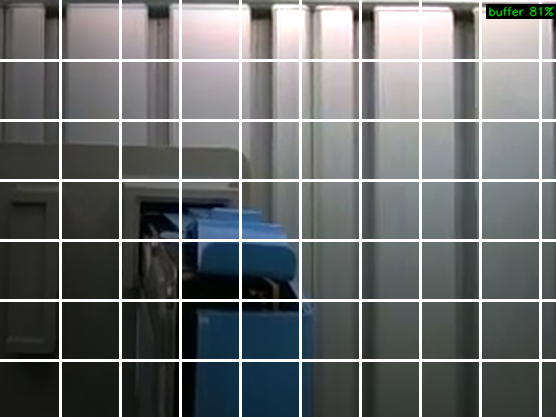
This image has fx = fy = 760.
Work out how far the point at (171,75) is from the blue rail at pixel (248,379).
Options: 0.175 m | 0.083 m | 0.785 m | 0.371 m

0.175 m

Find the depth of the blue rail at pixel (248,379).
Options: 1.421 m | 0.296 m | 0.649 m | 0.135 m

0.135 m

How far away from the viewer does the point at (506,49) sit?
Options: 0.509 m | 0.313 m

0.313 m

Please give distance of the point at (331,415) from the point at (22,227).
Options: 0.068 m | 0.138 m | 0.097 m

0.138 m

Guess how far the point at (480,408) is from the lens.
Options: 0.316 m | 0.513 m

0.316 m

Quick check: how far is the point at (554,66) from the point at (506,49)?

0.022 m

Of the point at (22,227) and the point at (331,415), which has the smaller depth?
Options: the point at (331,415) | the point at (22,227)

the point at (22,227)

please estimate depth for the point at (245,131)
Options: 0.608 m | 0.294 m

0.294 m

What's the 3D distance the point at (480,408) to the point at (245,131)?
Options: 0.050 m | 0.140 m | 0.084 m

0.140 m

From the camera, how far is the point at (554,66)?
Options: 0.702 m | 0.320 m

0.320 m

